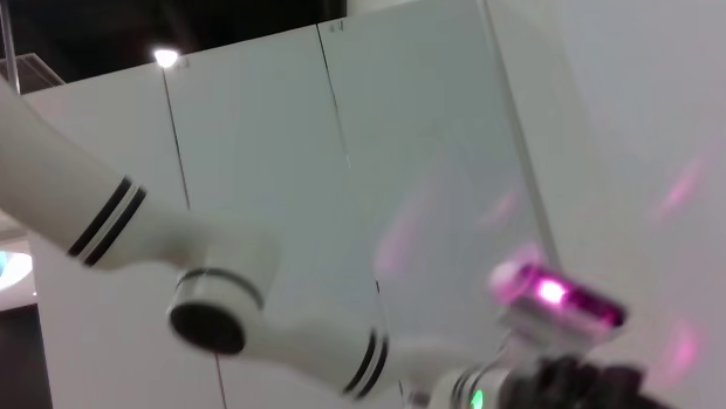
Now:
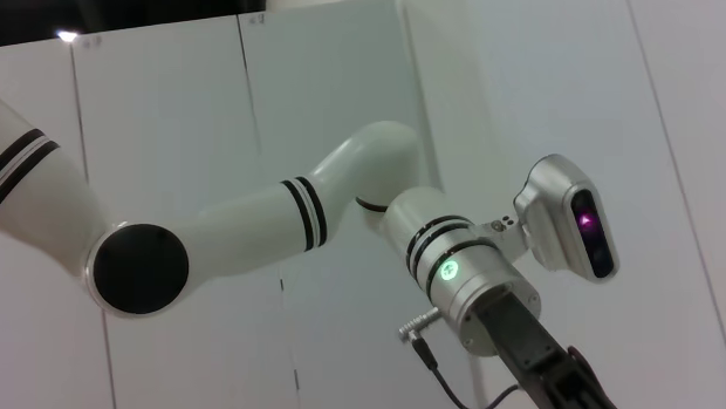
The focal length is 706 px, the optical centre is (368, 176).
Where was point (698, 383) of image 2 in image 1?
out of view
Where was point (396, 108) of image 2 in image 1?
[483, 103]
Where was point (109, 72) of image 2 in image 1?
[200, 92]
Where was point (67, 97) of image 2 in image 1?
[163, 120]
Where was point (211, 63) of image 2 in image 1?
[295, 75]
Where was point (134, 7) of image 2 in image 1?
[222, 21]
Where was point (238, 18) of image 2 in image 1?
[318, 27]
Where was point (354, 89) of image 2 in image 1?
[438, 88]
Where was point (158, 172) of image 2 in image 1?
[253, 186]
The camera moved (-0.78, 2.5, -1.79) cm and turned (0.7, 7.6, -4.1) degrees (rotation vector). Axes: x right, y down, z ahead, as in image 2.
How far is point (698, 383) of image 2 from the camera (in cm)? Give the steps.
Same point in image 1: out of view, so can't triangulate
Depth ~ 76.1 cm
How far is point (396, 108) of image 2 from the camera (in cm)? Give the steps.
Same point in image 1: (483, 103)
Lens distortion: small
Without the rotation = (483, 103) rotated by (-0.7, -7.6, 4.1) degrees = (393, 118)
Disparity in y = 118 - 108 = 10 px
Pixels from centre = 118 - 176 = -58 px
Depth = (focal length * move down - pixels from centre * move ahead) / disparity = (706 * 2.5 - (-58) * (-1.79)) / 10 = (1765 - 103.82) / 10 = 1661.18 / 10 = 166.1 cm
